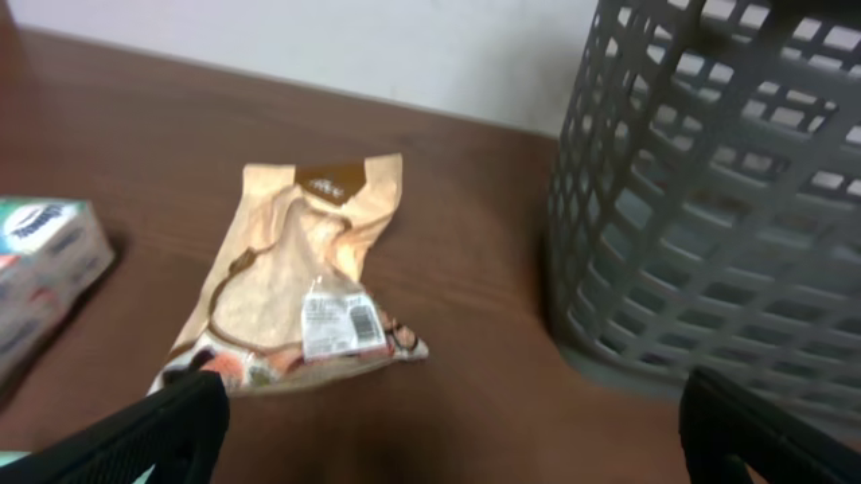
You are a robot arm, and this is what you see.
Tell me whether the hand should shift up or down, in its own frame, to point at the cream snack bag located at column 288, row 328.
Down
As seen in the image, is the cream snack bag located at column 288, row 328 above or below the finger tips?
Above
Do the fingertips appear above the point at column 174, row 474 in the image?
Yes
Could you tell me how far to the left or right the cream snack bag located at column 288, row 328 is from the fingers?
Left by 87mm
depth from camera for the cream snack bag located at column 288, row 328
263mm
